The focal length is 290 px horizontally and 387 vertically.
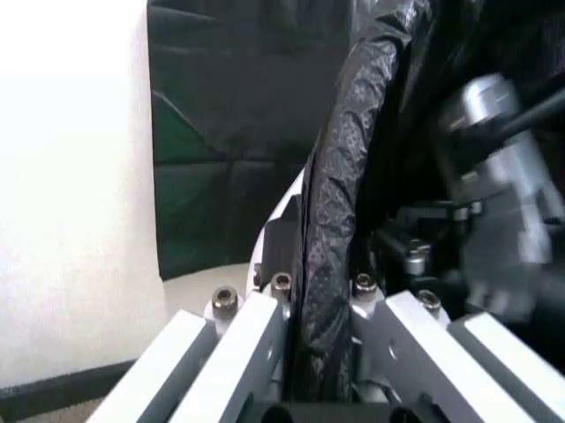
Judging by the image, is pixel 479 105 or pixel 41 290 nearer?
pixel 479 105

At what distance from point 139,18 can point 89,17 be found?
0.143 ft

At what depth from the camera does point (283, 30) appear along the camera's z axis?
0.318m

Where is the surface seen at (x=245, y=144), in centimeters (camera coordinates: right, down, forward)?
(-4.2, -6.5, 34.9)

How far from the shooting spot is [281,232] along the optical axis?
0.114 m

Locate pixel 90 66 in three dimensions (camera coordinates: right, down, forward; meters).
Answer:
(-0.189, -0.111, 0.281)

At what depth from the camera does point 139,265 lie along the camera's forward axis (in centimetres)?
38.2

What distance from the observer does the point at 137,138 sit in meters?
0.322

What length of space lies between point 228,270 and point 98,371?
23.0 cm

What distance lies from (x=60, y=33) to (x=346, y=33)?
0.299 metres

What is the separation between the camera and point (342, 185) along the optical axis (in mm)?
100

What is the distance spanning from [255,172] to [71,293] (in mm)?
261

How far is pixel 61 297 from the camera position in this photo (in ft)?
1.171

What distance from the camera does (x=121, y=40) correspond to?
283 mm

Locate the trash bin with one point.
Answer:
(284, 205)

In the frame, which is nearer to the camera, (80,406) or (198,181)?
(198,181)

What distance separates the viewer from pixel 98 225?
0.341 meters

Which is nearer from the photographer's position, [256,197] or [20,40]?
[20,40]
